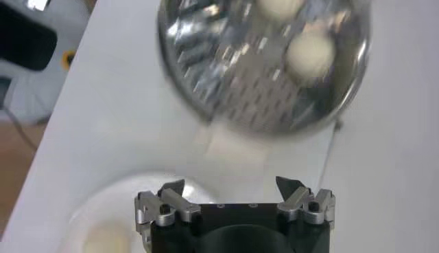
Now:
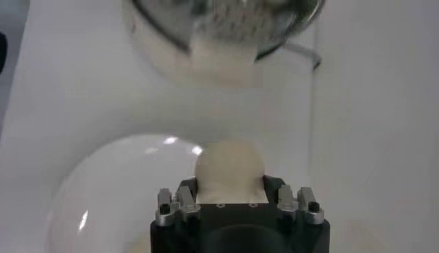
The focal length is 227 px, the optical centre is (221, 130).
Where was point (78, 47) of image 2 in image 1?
[115, 82]
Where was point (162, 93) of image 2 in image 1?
[182, 134]
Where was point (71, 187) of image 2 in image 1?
[85, 210]
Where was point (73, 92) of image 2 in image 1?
[102, 123]
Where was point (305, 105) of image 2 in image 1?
[319, 163]
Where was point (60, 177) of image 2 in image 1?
[77, 198]
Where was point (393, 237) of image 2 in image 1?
out of view
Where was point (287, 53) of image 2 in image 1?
hidden
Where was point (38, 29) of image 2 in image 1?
[84, 62]
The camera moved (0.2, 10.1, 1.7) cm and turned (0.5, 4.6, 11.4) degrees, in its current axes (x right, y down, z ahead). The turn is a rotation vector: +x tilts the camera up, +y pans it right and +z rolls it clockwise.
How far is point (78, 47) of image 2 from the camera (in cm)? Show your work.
Same point in image 1: (115, 82)
Lens distortion: small
Corrected for the turn = (115, 82) rotated by (-0.5, -4.6, -11.4) degrees = (84, 107)
Parallax in y = 107 - 47 = 60 px
Pixels from centre = 107 - 130 = -23 px
Depth = (focal length * move down - pixels from centre * move ahead) / parallax = (227 * 10.1 - (-23) * 1.7) / 60 = (2292.7 - (-39.1)) / 60 = 2331.8 / 60 = 38.9 cm
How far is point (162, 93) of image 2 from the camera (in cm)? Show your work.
Same point in image 1: (182, 134)
Lens distortion: small
Corrected for the turn = (182, 134) rotated by (-0.5, -4.6, -11.4) degrees = (165, 146)
Parallax in y = 146 - 93 = 53 px
Pixels from centre = 146 - 130 = 16 px
Depth = (focal length * move down - pixels from centre * move ahead) / parallax = (227 * 10.1 - 16 * 1.7) / 53 = (2292.7 - 27.2) / 53 = 2265.5 / 53 = 42.7 cm
